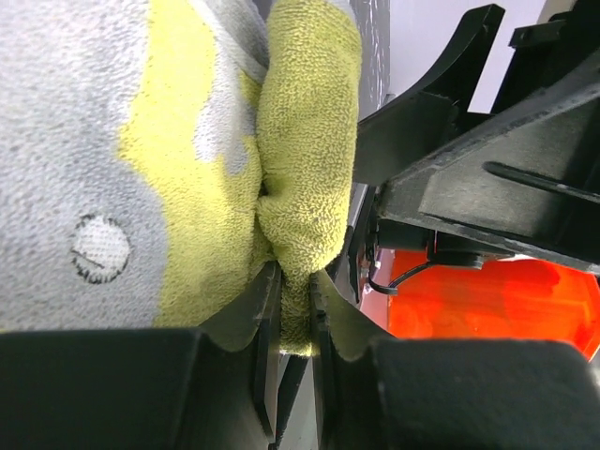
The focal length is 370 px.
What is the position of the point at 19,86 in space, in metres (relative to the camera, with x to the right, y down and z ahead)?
(-0.050, -0.025, 0.065)

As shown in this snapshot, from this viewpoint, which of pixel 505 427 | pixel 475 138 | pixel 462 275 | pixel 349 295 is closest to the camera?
pixel 505 427

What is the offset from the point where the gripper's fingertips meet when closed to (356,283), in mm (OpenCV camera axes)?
(59, 38, 228)

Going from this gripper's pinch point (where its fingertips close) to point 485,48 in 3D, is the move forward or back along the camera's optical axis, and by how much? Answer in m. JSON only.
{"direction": "forward", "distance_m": 0.036}

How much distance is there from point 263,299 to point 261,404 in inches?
1.43

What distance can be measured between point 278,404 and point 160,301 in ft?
0.532

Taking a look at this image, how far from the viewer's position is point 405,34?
0.577 m

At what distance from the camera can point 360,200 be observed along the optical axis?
39.9 centimetres

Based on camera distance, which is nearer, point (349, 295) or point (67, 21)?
point (67, 21)

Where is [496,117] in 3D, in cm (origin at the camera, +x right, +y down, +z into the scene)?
(6.4, -3.7, 12.0)

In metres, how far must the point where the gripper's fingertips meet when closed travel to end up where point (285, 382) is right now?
0.127

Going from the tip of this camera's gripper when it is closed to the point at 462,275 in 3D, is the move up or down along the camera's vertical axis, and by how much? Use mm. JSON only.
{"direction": "down", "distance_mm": 78}

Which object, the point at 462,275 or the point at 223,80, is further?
the point at 462,275

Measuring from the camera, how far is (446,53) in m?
0.193

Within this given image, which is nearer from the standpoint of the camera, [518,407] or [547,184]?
[518,407]

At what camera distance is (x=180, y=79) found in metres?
0.102

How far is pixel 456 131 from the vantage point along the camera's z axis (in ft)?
0.641

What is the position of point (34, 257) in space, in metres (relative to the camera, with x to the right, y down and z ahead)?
(-0.051, 0.006, 0.070)

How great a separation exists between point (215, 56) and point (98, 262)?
73 millimetres

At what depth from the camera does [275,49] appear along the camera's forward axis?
12.7 cm

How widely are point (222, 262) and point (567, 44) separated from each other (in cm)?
16.5

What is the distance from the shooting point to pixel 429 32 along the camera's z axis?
0.571 m

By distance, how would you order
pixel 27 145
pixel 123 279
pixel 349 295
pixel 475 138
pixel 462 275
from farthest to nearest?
pixel 462 275 → pixel 349 295 → pixel 475 138 → pixel 123 279 → pixel 27 145

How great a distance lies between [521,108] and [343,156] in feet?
0.195

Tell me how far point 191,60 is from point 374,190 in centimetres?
34.9

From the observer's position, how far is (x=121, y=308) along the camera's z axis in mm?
90

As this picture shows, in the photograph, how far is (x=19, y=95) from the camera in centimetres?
6.5
